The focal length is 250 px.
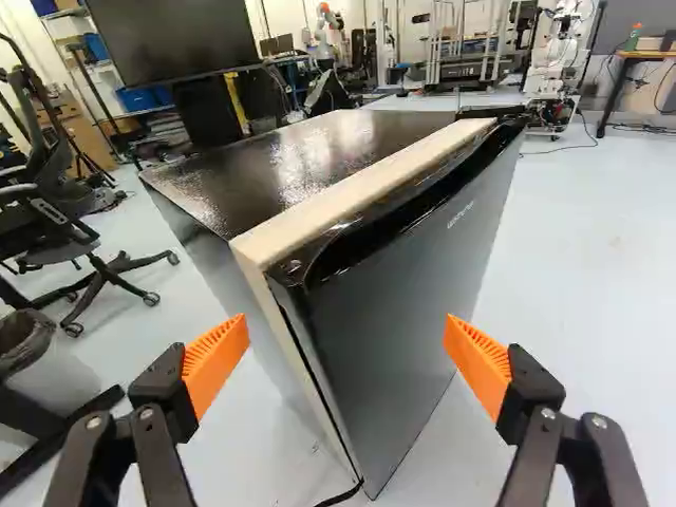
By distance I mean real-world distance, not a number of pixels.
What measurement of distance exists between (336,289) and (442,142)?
0.852 feet

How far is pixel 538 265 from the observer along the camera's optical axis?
124.0 cm

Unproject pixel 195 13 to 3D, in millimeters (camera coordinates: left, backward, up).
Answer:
(1224, -1941, 2014)

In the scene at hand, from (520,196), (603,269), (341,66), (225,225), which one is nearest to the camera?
(225,225)

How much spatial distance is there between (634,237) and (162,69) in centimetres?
375.8

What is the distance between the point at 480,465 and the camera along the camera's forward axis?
2.092ft

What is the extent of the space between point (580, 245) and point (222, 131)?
4.007 metres

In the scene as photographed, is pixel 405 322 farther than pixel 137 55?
No

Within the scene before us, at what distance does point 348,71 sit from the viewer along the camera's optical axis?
24.643 feet

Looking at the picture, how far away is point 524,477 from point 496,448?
0.793 m

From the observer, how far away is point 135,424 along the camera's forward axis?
0.097 meters

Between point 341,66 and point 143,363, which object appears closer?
point 143,363

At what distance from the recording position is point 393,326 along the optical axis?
0.283 metres

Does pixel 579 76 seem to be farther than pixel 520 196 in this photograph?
Yes

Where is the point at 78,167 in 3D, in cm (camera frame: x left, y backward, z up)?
(340.5, -306.9, 122.6)

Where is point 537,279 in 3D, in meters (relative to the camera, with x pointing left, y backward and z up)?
(-0.882, -1.173, -0.070)

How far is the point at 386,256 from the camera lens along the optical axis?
211 mm

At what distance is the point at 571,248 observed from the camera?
51.68 inches

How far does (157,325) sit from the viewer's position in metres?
1.140

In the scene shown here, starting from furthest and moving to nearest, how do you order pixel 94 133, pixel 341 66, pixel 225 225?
pixel 341 66
pixel 94 133
pixel 225 225

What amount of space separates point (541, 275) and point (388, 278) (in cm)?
130.0

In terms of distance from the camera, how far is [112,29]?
1.790 meters

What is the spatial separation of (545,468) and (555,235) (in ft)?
5.744
